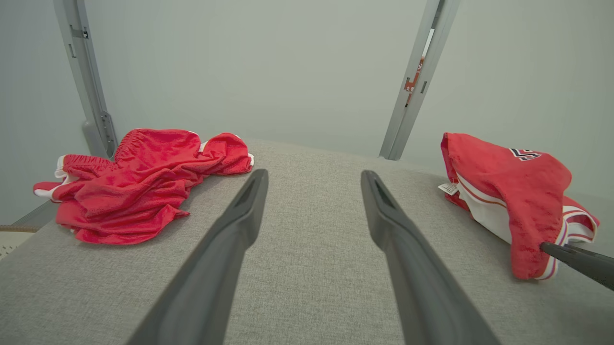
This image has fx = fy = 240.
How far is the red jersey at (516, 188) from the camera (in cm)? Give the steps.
Actual size ≈ 11.1 cm
Endpoints: (479, 222), (553, 157)
Size in the image = √((553 - 479)² + (222 - 157)²) = 98 px
Depth = focal length · actual size / size in the image = 240 · 11.1 / 98 = 27.2 cm
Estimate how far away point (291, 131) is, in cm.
79.0
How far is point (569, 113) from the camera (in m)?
0.677
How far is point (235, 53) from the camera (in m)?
0.692
